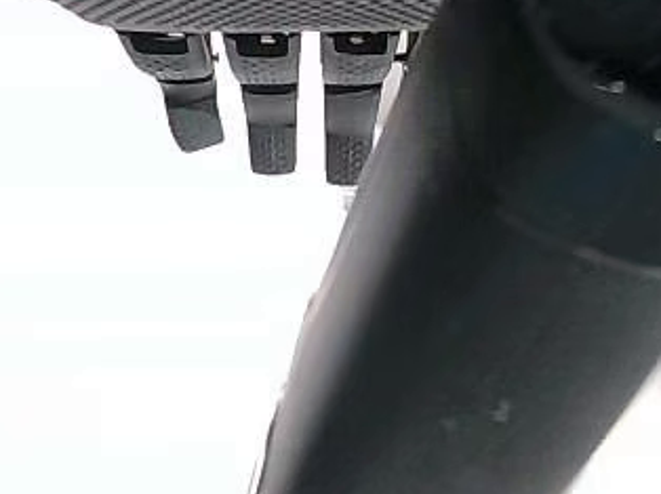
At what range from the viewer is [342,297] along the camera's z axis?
66mm

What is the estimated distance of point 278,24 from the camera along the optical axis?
0.080 m

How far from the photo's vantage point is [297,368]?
0.241ft

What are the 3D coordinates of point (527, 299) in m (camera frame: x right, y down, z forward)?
(0.017, 0.004, 0.053)

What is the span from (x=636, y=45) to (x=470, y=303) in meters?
0.025

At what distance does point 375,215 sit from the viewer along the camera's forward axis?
0.061 meters

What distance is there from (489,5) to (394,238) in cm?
2.1

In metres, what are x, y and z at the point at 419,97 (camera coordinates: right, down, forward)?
(0.008, -0.013, 0.056)

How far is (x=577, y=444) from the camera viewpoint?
0.205ft

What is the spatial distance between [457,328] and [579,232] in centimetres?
1.4

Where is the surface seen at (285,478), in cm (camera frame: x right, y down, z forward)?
(-0.5, 2.7, 7.5)

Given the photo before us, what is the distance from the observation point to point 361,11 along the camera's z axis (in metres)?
0.075

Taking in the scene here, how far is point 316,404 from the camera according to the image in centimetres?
6.9

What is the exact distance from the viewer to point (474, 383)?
0.059 metres

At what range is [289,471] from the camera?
0.074m

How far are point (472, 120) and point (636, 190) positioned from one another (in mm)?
13
